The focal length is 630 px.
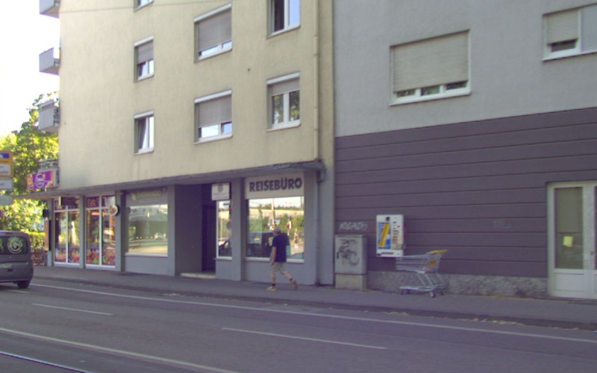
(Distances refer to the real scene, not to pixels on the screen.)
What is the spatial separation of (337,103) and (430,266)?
16.2ft

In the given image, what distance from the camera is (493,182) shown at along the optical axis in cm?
1485

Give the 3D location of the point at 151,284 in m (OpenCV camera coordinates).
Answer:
(-5.18, 3.34, 21.45)

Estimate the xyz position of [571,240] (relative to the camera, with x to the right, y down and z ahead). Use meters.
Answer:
(5.64, 1.12, 14.10)

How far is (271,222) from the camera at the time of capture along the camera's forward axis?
18.7 metres

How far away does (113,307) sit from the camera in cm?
1557

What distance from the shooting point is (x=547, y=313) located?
43.8 feet

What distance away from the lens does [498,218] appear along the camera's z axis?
14780 millimetres

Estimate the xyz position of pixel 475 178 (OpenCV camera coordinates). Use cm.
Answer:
(395, -16, 1509)

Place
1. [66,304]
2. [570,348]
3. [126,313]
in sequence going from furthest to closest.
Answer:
[66,304] → [126,313] → [570,348]

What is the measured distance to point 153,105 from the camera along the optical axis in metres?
22.7

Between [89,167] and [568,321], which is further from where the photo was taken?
[89,167]

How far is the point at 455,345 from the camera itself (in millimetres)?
10318

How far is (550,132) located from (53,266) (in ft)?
71.8

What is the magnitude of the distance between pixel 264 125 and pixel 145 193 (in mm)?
5938

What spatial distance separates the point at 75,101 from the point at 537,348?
22207 millimetres

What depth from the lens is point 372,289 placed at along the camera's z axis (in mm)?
16246

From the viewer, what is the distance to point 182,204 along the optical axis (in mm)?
21799

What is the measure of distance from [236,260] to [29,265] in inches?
309

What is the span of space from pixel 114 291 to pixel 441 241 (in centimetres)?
1019

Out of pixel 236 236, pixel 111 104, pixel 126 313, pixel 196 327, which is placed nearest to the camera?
pixel 196 327

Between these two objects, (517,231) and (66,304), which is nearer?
(517,231)

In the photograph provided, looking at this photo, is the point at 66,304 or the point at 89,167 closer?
the point at 66,304
